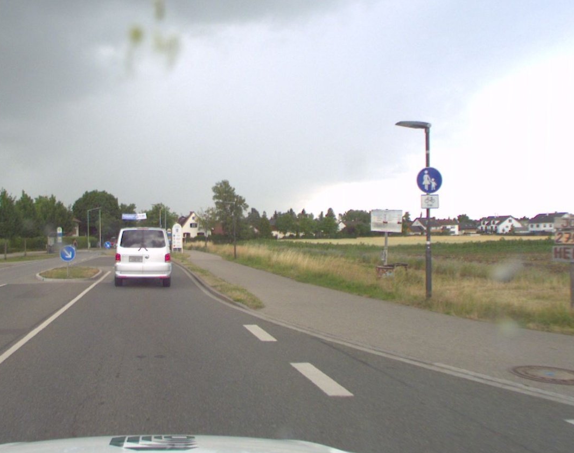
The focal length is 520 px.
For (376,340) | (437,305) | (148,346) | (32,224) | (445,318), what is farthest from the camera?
(32,224)

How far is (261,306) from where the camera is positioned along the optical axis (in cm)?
1210

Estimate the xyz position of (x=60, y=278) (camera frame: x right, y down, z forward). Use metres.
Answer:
(-8.34, 1.92, 17.89)

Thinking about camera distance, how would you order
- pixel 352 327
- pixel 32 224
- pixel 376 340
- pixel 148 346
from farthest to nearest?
pixel 32 224, pixel 352 327, pixel 376 340, pixel 148 346

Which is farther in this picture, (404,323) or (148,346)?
(404,323)

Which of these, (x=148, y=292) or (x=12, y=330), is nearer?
(x=12, y=330)

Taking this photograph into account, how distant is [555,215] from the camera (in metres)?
10.8

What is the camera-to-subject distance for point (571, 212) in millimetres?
10671

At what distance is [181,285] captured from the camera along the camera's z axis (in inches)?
683

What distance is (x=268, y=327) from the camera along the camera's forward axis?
373 inches

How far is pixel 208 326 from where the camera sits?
363 inches

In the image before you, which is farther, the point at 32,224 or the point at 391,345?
the point at 32,224

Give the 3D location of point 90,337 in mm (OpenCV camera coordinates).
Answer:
(-3094, 1735, 7729)

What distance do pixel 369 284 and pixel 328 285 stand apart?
172cm

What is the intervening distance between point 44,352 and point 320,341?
404cm

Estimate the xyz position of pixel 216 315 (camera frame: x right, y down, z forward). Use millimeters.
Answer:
(-1474, 1786, 10548)

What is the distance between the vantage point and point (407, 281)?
17.9 m

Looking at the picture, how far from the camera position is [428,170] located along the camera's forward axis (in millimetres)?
12974

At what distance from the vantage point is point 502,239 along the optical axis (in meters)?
82.5

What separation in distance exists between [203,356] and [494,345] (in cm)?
425

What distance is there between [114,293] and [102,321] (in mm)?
5038

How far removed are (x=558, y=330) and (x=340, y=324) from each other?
132 inches

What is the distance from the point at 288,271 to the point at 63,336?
16709 mm
